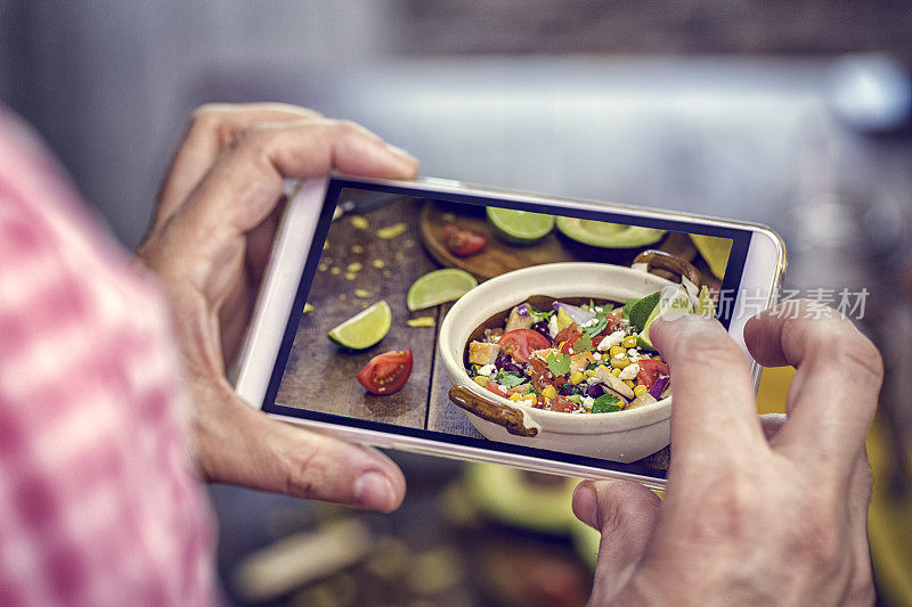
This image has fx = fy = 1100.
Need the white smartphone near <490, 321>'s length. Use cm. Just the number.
14.8

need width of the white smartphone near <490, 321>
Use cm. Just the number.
7.7

